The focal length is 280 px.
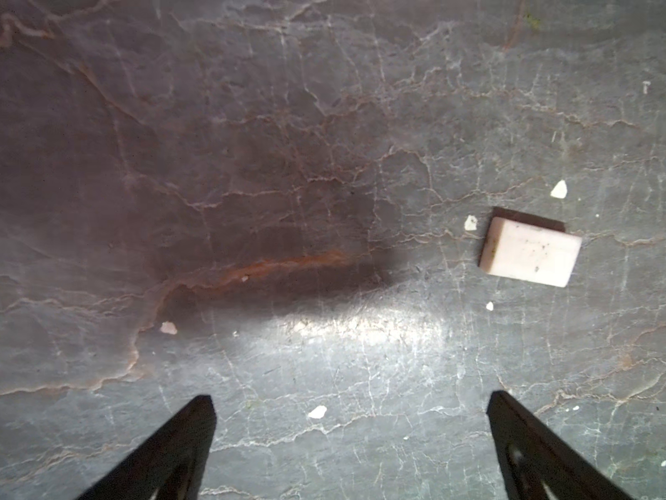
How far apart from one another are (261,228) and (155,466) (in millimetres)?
77

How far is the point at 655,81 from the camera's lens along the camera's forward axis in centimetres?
12.4

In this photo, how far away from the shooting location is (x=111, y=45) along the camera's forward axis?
0.335 ft

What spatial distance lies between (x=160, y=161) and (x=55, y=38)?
46 mm

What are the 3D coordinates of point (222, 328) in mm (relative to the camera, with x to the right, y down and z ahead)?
(-49, 33, 129)

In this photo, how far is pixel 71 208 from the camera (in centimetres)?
11.2

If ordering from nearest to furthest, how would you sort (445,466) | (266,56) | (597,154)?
(266,56), (597,154), (445,466)

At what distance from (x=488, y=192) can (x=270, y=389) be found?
0.446 feet

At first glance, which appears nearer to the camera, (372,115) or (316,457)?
(372,115)

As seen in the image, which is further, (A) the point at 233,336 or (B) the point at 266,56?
(A) the point at 233,336

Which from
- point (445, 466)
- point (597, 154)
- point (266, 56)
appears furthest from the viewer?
point (445, 466)

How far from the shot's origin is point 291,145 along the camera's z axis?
11.5 centimetres

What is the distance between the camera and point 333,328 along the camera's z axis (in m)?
0.134

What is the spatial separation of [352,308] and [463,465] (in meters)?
0.120

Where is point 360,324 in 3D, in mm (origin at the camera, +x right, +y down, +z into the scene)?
(14, 34, 135)

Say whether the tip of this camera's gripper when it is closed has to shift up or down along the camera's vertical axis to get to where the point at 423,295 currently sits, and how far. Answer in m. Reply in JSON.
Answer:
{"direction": "up", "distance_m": 0.029}

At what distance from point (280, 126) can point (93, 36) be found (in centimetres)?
6.6

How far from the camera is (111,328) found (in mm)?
124

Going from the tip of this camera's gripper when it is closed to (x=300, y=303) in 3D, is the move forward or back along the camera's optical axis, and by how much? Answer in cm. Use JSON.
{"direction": "forward", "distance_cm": 3.5}

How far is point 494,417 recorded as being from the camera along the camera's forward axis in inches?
3.50

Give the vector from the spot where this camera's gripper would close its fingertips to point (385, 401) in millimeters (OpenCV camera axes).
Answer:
(22, 25, 52)

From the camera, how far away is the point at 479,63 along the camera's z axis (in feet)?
0.375

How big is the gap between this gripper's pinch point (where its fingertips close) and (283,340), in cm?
4.9

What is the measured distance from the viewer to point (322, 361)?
13.8 centimetres

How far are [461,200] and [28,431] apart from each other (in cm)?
21.3

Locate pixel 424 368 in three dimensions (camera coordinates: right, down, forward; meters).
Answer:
(0.048, 0.058, 0.145)

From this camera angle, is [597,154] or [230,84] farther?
[597,154]
